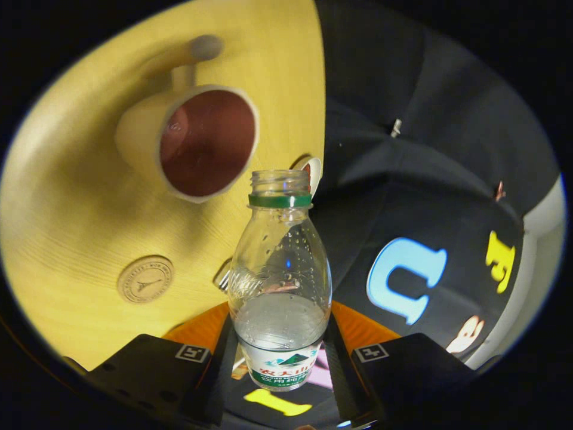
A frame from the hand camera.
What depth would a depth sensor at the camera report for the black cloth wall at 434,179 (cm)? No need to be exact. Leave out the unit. 73
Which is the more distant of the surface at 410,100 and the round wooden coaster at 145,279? surface at 410,100
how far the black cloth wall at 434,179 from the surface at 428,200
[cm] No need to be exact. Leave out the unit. 16
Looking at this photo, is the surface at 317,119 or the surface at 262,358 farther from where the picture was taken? surface at 317,119
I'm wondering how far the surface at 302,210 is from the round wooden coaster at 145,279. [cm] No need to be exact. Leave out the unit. 25
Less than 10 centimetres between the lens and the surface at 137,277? No.
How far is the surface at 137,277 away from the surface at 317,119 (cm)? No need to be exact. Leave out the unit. 60
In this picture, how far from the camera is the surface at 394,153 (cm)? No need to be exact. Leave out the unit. 79
